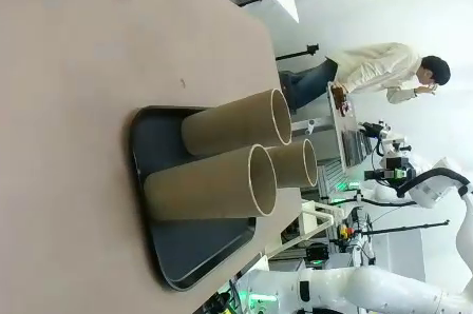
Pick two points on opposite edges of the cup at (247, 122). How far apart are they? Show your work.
Real size ~ 16.4 cm
Edge pixels: (182, 133), (289, 115)
Size in pixels = sqrt((289 - 182)**2 + (133 - 115)**2) = 109 px
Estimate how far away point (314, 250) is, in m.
2.25
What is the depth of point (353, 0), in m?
2.62
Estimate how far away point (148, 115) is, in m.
0.49
